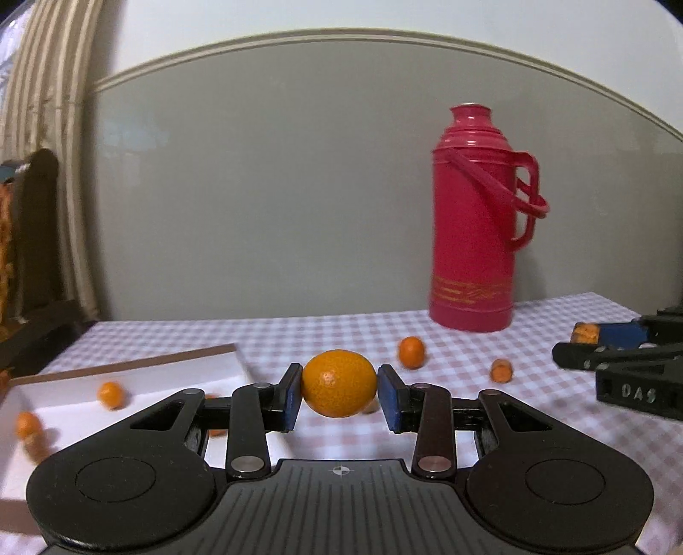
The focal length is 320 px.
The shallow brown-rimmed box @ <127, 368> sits 30.0 cm from the camera.
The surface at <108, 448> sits 5.4 cm from the camera.
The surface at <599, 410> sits 24.5 cm from the camera.
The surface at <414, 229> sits 57.3 cm from the camera.
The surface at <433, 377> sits 36.0 cm from the camera.
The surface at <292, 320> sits 54.7 cm from the camera.
